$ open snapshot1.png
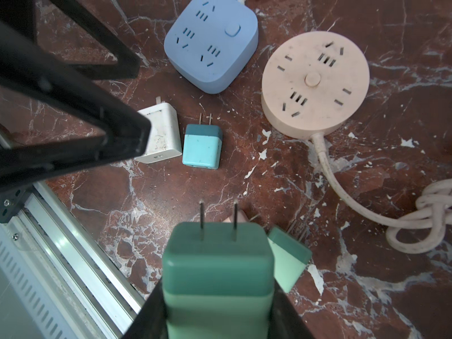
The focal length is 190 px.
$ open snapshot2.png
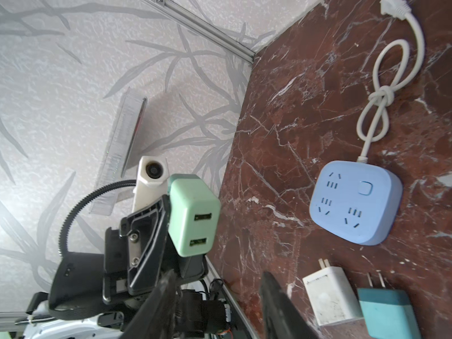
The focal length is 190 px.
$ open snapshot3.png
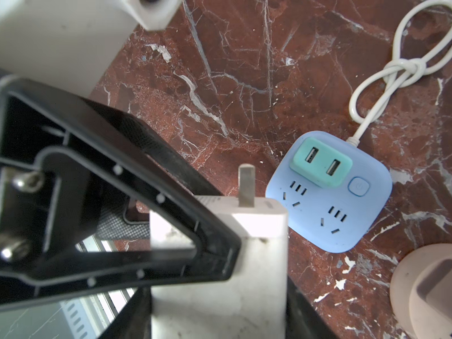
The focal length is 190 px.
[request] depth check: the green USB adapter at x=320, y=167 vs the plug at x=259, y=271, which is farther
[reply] green USB adapter
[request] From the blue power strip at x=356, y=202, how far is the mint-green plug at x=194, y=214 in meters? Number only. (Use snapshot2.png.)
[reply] 0.24
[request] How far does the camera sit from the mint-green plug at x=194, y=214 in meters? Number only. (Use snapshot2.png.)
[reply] 0.11
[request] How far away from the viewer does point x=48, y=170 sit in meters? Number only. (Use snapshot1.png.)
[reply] 0.06
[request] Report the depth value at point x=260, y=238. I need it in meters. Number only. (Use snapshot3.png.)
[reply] 0.07
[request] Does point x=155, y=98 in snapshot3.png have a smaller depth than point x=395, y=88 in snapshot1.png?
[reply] No.
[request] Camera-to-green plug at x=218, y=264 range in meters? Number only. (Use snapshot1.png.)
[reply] 0.07
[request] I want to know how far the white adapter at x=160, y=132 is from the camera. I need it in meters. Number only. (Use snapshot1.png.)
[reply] 0.22
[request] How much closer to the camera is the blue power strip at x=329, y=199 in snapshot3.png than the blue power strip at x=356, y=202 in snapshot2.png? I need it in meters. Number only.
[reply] 0.06
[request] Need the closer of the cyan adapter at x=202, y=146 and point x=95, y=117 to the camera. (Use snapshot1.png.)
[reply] point x=95, y=117
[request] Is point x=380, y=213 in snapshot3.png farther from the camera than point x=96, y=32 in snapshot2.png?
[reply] No.
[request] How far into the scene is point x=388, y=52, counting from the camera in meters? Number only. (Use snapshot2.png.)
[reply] 0.30
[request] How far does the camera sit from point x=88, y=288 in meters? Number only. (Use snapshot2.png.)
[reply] 0.20
